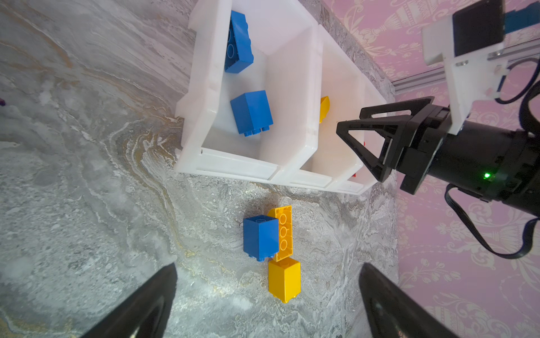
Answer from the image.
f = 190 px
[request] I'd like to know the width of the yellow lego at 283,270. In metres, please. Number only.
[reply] 0.043
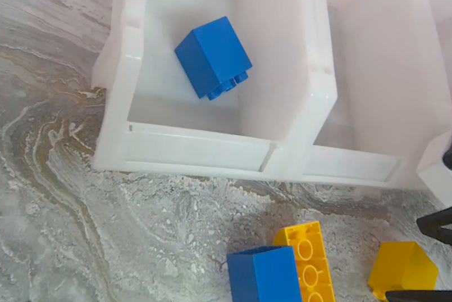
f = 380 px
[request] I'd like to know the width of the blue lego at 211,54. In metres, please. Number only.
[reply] 0.042
